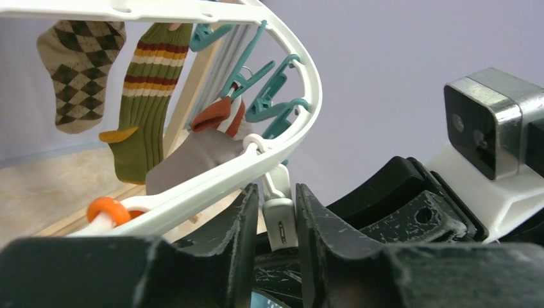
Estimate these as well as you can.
1. Is the camera closer to the spot at pixel x=369, y=105 than to the spot at pixel x=519, y=204? (Y/N)
N.
2. Is the camera closer to the spot at pixel x=9, y=180 than to the spot at pixel x=247, y=287? (Y/N)
N.
3. Is the camera closer to the spot at pixel x=403, y=230 than to the spot at pixel x=44, y=233? (Y/N)
Y.
4. how far between the spot at pixel x=519, y=204 and the spot at pixel x=369, y=105
Answer in a sentence.
The distance is about 49.1 centimeters.
5. For this image, determine the depth of the spot at pixel x=480, y=34. Tell me briefly.
About 45.4 centimeters from the camera.
6. How much is the distance from the spot at pixel x=44, y=233 to the spot at pixel x=403, y=230? Tell me briefly.
Best guess: 51.1 centimeters.
7. what's the real distance the spot at pixel x=9, y=180 to the spot at pixel x=480, y=34
Tell me briefly.
Best guess: 83.8 centimeters.
